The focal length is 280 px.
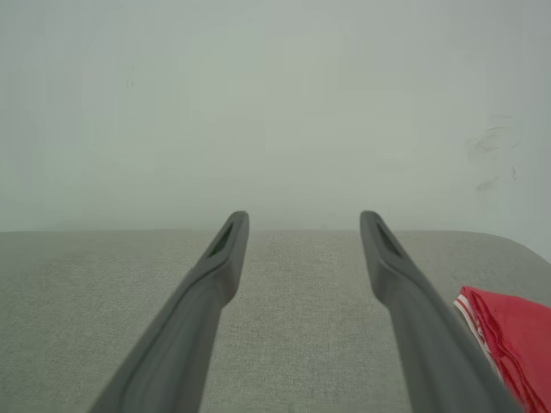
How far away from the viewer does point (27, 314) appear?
328mm

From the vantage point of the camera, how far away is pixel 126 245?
47.6cm

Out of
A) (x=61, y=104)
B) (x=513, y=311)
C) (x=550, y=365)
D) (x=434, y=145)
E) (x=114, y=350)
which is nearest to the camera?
(x=550, y=365)

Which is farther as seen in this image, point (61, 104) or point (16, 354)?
point (61, 104)

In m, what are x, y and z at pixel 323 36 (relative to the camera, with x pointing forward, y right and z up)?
(0.509, 0.089, 0.318)

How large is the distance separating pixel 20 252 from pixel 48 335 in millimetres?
272

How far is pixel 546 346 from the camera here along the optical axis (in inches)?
7.92

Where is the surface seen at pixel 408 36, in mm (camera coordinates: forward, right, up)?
(482, 242, 312)

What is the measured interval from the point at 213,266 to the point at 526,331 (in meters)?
0.28

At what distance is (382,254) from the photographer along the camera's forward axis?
0.08 metres

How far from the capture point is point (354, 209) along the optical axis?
2.066ft

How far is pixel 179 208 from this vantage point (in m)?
0.71

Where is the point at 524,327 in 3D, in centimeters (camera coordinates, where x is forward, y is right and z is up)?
(21.8, 21.5, -10.6)

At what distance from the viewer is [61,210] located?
2.573 feet

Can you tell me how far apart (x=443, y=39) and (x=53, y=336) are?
70.9cm

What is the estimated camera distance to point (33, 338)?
0.29 m

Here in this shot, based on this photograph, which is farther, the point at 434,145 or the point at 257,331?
the point at 434,145

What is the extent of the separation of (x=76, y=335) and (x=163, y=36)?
541 mm

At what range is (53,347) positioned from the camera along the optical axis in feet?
0.92

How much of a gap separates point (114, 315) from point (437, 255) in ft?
1.34

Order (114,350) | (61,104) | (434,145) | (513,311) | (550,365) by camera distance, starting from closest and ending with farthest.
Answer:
(550,365) → (513,311) → (114,350) → (434,145) → (61,104)

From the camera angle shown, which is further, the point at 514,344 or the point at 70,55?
the point at 70,55
